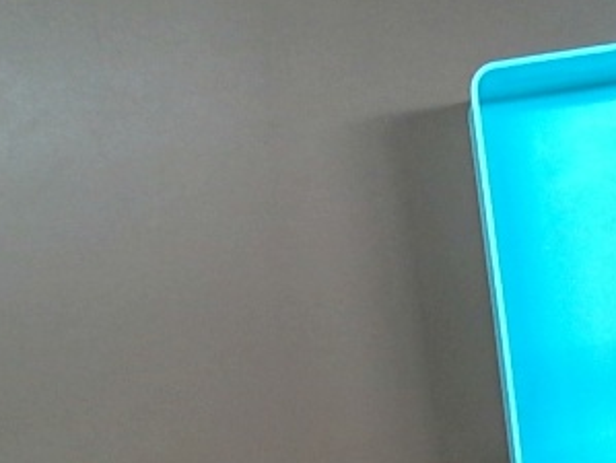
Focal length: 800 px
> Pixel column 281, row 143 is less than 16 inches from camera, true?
No
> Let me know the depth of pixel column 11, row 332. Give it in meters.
Maybe 0.610 meters.
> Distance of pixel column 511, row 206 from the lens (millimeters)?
Pixel column 511, row 206 sits about 572 millimeters away.
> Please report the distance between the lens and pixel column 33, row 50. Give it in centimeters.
About 60.0 centimeters.
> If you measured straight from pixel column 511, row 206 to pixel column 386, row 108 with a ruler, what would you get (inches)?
My estimate is 4.5 inches.
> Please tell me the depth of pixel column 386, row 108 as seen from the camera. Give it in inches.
That's 22.8 inches.
